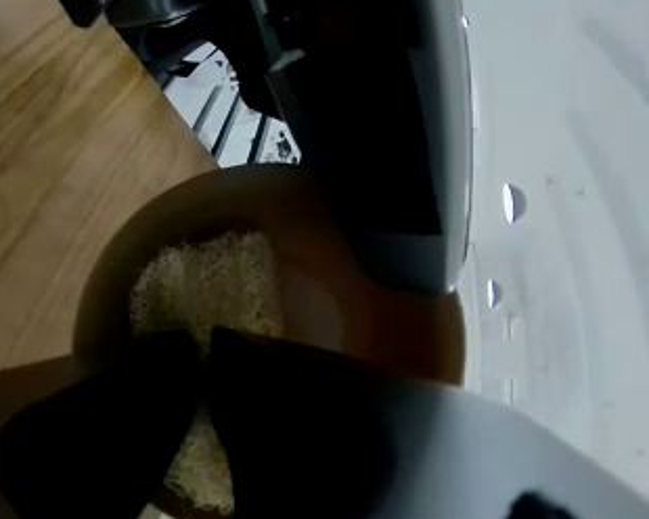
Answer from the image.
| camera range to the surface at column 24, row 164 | 8.2 inches |
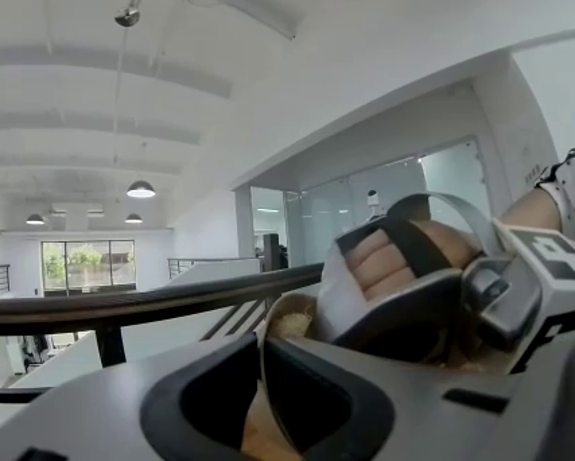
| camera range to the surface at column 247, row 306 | 92.4 inches |
